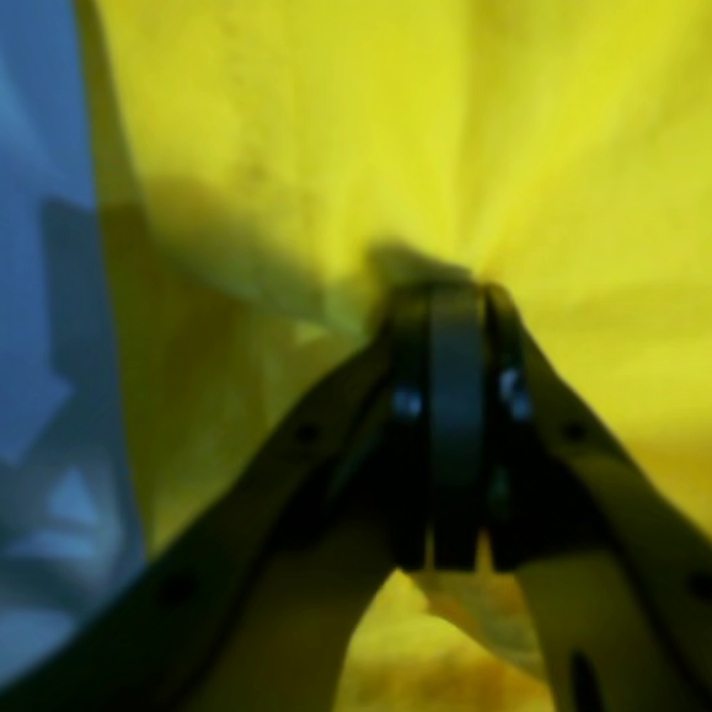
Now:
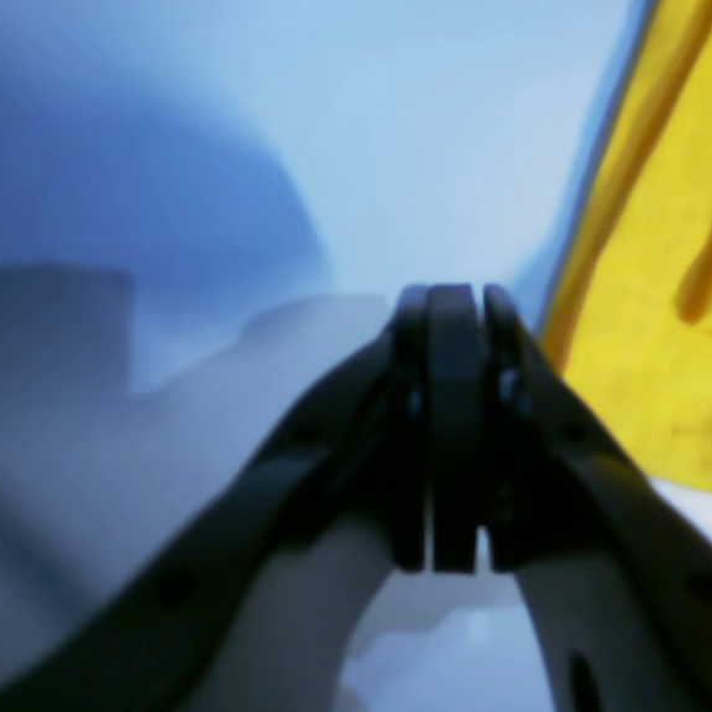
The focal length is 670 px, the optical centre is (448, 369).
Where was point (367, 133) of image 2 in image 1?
out of view
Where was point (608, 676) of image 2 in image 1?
on the gripper
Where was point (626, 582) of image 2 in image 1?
on the gripper
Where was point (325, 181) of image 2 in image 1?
out of view
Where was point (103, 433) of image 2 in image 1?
out of view
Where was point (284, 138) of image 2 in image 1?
out of view
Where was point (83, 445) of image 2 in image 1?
out of view
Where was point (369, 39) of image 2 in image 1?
out of view
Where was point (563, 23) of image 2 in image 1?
out of view
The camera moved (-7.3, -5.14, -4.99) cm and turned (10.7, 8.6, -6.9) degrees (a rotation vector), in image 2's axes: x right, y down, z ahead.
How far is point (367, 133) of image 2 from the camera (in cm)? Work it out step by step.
In image 1: out of view, so can't triangulate
Depth by eye: about 15.5 cm
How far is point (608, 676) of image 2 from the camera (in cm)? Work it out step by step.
In image 1: it moves with the camera, so can't triangulate
Depth by eye: about 7.0 cm
